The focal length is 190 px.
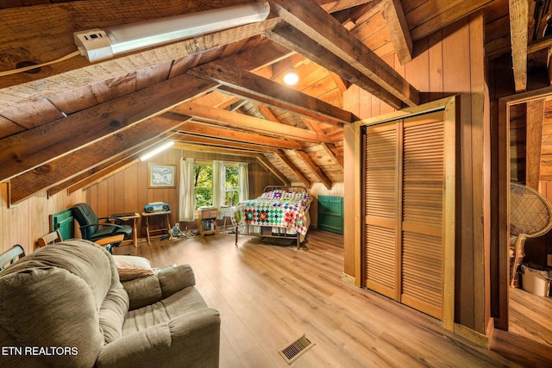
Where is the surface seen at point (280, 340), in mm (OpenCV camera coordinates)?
(40, 1329, 1611)

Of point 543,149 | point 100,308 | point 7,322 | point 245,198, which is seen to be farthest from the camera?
point 245,198

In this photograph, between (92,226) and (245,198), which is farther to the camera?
(245,198)

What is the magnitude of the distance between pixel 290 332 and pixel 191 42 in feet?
6.98

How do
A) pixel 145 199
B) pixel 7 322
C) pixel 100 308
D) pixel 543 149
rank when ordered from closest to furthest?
pixel 7 322, pixel 100 308, pixel 543 149, pixel 145 199

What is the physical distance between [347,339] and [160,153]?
4.99 meters

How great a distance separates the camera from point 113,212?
13.4 feet

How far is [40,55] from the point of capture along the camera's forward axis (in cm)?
44

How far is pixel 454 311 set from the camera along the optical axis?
1.66 metres

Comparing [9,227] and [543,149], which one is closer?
[9,227]

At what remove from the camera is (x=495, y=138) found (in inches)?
68.7

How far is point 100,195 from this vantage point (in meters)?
3.95

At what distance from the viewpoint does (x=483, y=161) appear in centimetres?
154

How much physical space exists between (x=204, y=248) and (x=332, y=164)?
3.38 m

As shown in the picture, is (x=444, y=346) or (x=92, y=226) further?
(x=92, y=226)

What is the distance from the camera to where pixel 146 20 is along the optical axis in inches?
20.3

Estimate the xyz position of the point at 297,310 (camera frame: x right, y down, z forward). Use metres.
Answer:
(0.23, 1.32, 1.98)

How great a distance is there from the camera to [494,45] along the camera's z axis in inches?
66.6

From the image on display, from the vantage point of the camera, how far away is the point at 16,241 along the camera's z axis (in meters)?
1.54

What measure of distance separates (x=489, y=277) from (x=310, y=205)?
3930 mm

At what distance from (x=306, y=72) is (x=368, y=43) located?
1022mm

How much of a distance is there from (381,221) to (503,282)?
1.07 metres

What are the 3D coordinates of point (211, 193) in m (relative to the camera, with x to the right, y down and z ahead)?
(-1.83, 0.27, 5.42)
